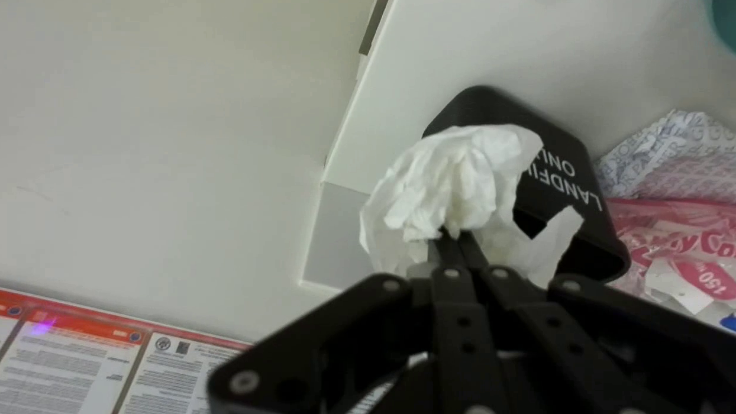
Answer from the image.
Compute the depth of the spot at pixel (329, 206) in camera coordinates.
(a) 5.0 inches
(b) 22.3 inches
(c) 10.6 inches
b
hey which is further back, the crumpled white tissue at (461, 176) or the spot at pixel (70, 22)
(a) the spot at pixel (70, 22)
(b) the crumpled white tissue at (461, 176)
a
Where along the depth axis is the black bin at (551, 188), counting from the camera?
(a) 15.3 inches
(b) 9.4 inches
a
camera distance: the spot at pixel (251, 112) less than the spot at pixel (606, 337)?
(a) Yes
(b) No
b
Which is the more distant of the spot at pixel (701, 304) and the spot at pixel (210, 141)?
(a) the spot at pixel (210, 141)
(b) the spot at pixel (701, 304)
b
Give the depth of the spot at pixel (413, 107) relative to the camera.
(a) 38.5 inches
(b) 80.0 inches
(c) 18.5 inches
c
